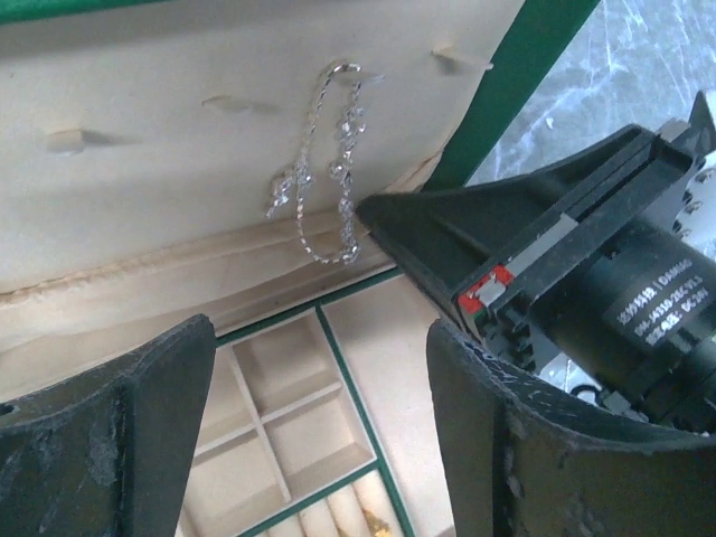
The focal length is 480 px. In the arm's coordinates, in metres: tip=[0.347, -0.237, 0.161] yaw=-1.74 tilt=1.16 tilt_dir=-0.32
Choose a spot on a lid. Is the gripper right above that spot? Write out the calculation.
Lid: pixel (90, 101)
Where the gripper would land: (260, 353)
Offset right in the image ≈ -0.066 m
Offset up in the image ≈ 0.048 m
Image right, in the arm's axes = (cos(yaw), sin(yaw)) = (cos(-1.74), sin(-1.74)) = (-0.168, -0.986)
Image up, in the arm's axes = (-sin(yaw), cos(yaw)) = (0.986, -0.168)
Move = offset right * image right + offset up * image up = -0.066 * (-0.168, -0.986) + 0.048 * (0.986, -0.168) = (0.058, 0.057) m
Target = tip + move = (0.347, -0.237) + (0.058, 0.057) = (0.405, -0.180) m
Length of the move = sqrt(0.058^2 + 0.057^2) = 0.081 m
Lined up (within 0.02 m)? 0.081 >= 0.02, so no
